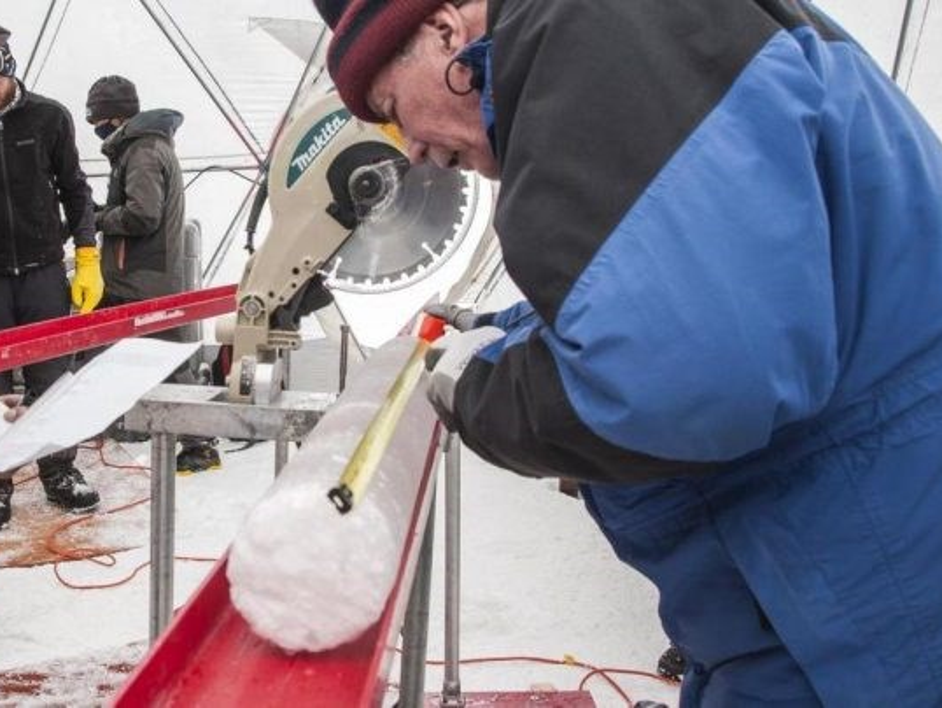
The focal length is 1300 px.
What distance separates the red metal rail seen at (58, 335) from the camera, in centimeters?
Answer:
411.9
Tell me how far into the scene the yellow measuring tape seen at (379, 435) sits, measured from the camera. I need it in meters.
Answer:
2.067
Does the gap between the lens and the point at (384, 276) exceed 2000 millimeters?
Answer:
Yes.
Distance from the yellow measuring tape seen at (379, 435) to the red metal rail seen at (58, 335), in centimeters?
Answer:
223.5
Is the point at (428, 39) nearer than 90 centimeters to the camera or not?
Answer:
No.
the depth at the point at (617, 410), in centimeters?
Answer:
175.7
